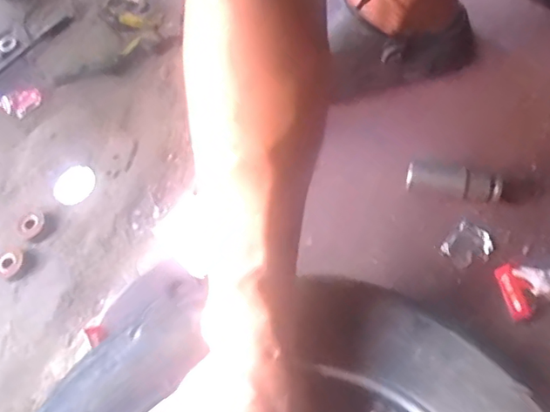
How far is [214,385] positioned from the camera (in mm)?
347

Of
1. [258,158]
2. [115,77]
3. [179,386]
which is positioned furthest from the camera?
[115,77]

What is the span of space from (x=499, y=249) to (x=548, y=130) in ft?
0.434

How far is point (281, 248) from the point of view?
1.013 feet

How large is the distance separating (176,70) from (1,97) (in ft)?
0.681

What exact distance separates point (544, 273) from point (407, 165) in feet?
0.493

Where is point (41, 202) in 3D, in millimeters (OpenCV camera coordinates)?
(-231, -3, 557)

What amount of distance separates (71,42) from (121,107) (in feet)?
0.498

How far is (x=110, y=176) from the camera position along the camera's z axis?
557 millimetres

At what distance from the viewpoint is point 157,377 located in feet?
1.162

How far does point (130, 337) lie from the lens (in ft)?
1.206

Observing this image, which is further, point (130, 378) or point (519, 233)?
point (519, 233)

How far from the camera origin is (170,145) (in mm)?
567

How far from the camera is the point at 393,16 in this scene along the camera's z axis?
1.576ft

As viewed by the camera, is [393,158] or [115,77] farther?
[115,77]

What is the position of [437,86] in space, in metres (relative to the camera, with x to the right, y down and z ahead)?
(0.161, -0.118, 0.547)

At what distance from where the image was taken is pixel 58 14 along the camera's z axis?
72.0 cm

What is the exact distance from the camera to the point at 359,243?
50.7 centimetres

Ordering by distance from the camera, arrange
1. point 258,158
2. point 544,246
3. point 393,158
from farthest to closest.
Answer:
point 393,158, point 544,246, point 258,158

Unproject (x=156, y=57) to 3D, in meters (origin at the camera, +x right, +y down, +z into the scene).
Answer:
(-0.137, -0.171, 0.648)

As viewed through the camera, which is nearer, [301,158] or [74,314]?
[301,158]

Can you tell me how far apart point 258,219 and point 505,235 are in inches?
11.12

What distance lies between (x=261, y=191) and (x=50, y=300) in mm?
294
